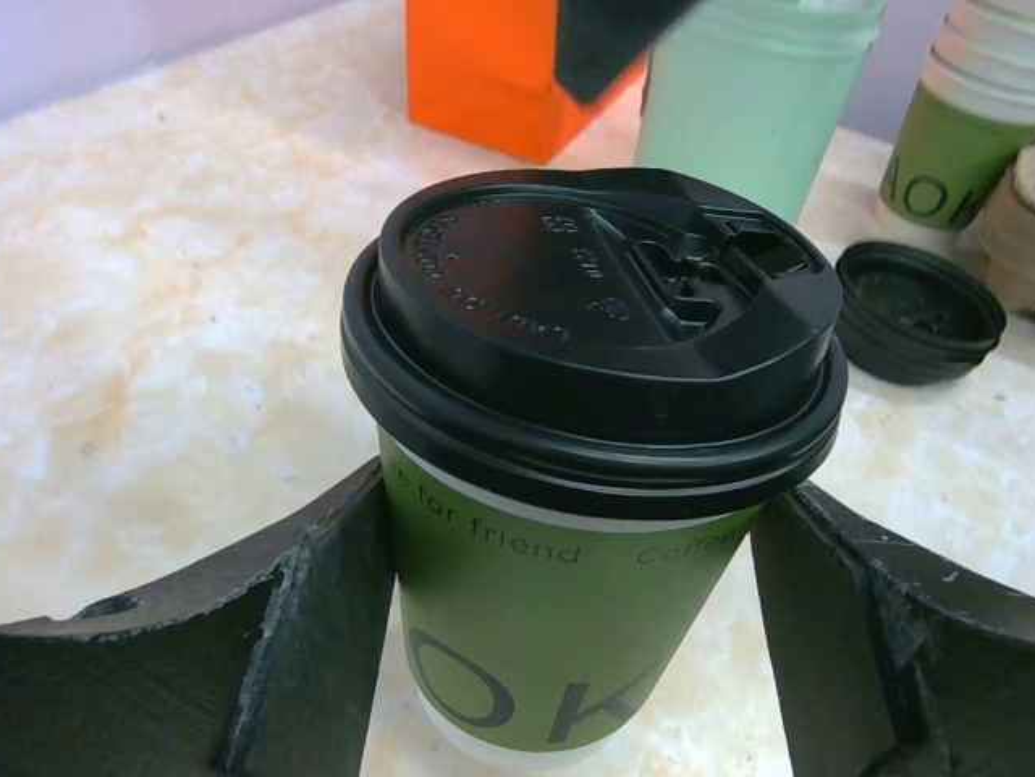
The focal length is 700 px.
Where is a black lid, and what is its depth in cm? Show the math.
Pixel: (591, 314)
Opposite edges: (343, 343), (832, 343)
Size in the image = 832 − 343 = 489 px
Actual size ≈ 7.3 cm
Depth = focal length × actual size / size in the image = 700 × 7.3 / 489 = 10.4 cm
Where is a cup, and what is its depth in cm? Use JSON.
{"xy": [595, 360], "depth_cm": 8.9}
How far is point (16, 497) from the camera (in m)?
0.27
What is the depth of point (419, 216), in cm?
11.5
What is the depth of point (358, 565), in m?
0.11
